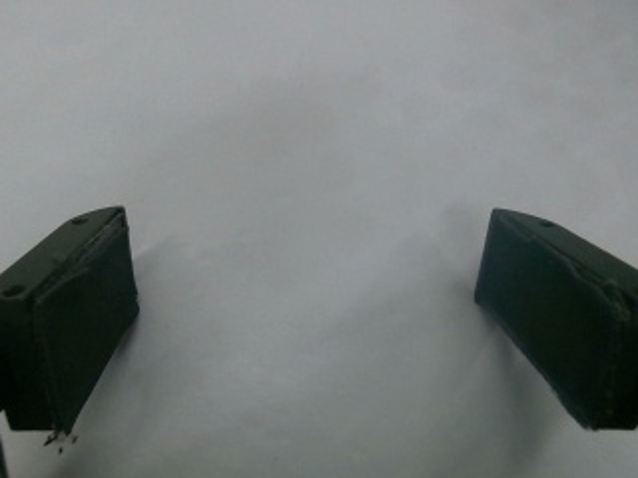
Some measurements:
**i need the depth for the spot at [294, 339]
(Unit: cm) No need to be exact. Use a full sentence.**
Measured from the camera, the spot at [294, 339] is 10 centimeters away.

**Camera-to-spot at [387, 269] range? (Unit: cm) No need to be exact. Use a full sentence.**
The spot at [387, 269] has a depth from the camera of 11 centimeters.

**how far away is the spot at [76, 241] from the camera in this shot
(Unit: cm) No need to be exact. Use a full sentence.**
Measured from the camera, the spot at [76, 241] is 7 centimeters away.

**Depth reading at the spot at [148, 375]? (Unit: cm) No need to be exact. Use a full sentence.**
The estimated depth of the spot at [148, 375] from the camera is 9 centimeters.

**Which is the far one, the spot at [58, 391] or the spot at [393, 305]? Use a full sentence.**
Comparing the spot at [393, 305] and the spot at [58, 391], the more distant object is the spot at [393, 305].

**is the spot at [587, 18] further away than 11 centimeters from cam**
Yes.

**The spot at [148, 375] from the spot at [294, 339], distance? (Unit: cm) No need to be exact. Use a full sentence.**
Between the spot at [148, 375] and the spot at [294, 339], the distance is 3 centimeters.

